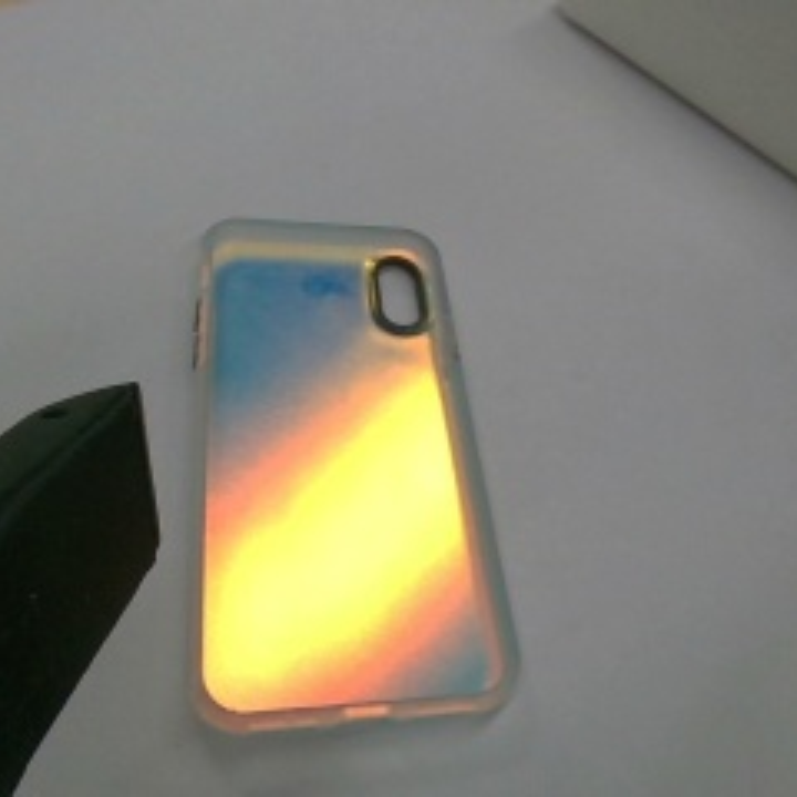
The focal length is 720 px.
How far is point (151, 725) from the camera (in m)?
0.147
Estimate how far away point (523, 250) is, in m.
0.259
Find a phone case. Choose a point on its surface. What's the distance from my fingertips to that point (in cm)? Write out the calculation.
Where the fingertips would meet: at (497, 440), depth ≈ 11.2 cm
Phone case: at (350, 602), depth ≈ 17.2 cm
Forward = object depth - fingertip depth = 17.2 - 11.2 = 6.0 cm
Right of the fingertips ≈ -2.9 cm
Down from the fingertips ≈ 4.2 cm
Straight-line distance = sqrt(forward^2 + right^2 + down^2) = sqrt(6.0^2 + (-2.9)^2 + 4.2^2) = 7.9 cm
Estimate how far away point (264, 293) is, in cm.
21.9
